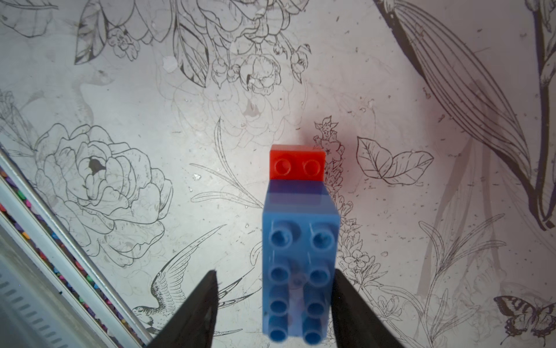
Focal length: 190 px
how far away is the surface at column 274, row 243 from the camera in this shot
That's 7.7 cm.
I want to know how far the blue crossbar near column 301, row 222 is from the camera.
It's 7.7 cm away.
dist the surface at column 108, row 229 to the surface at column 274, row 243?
Estimated: 21.0 cm.
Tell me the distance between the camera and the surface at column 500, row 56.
I'd estimate 14.2 cm.
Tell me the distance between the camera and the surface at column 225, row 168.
17.5 cm.
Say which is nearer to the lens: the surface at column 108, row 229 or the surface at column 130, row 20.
I'd say the surface at column 130, row 20.
